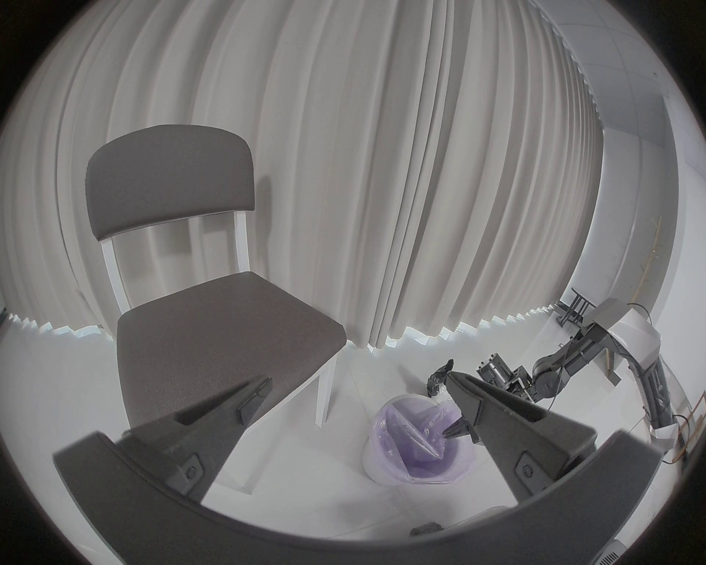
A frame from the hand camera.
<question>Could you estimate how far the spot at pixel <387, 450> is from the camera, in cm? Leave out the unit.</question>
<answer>30.8</answer>
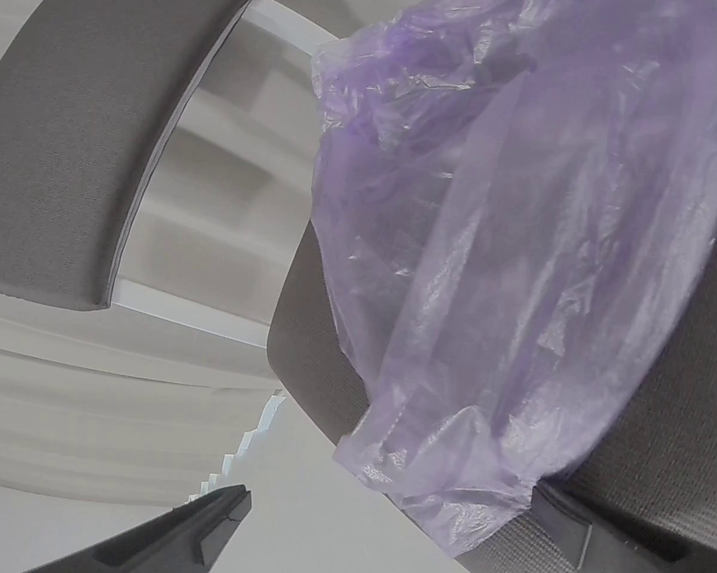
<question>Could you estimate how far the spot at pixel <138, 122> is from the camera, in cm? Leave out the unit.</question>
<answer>22.3</answer>
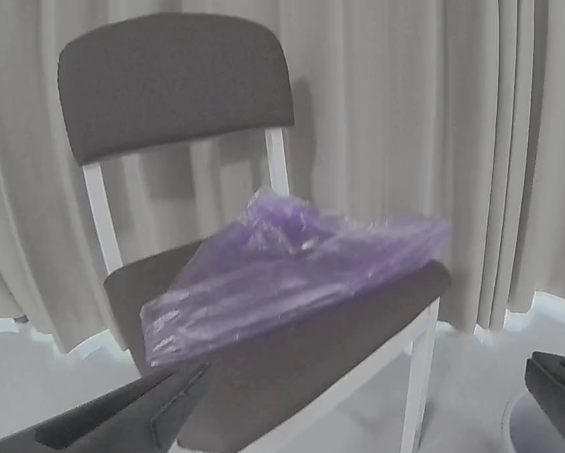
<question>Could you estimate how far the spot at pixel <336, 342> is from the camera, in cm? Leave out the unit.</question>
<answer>30.1</answer>
